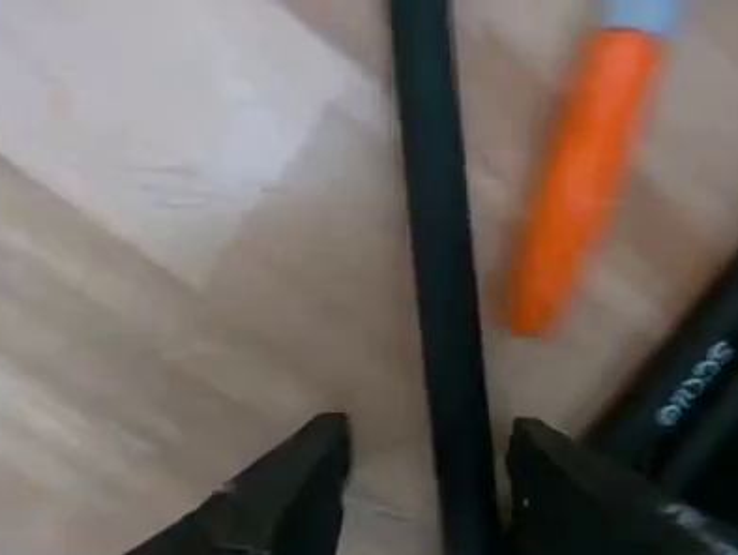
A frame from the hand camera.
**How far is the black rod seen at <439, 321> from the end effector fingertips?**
2.3 centimetres away.

